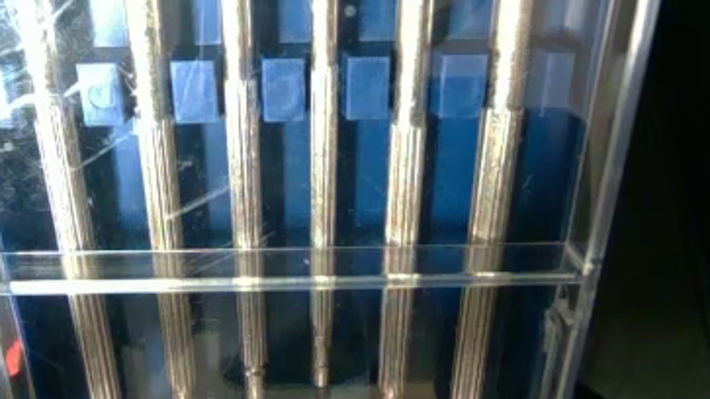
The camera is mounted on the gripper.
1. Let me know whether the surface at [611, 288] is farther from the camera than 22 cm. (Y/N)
N
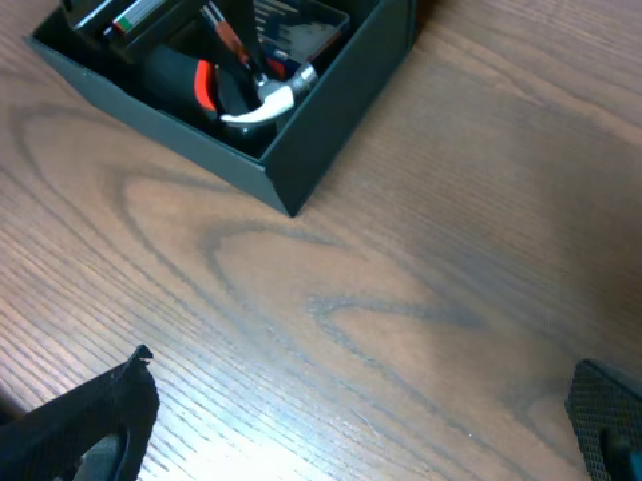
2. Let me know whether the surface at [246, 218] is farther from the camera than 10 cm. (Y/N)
Y
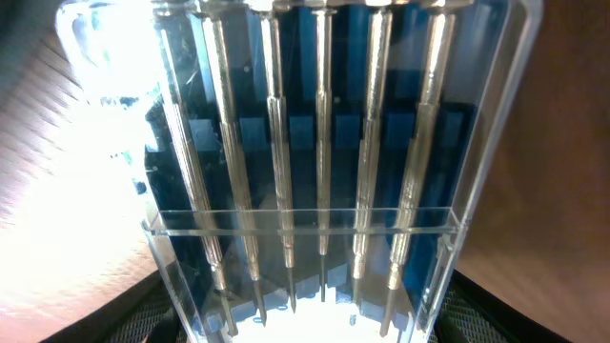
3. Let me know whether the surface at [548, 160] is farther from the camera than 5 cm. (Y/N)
Y
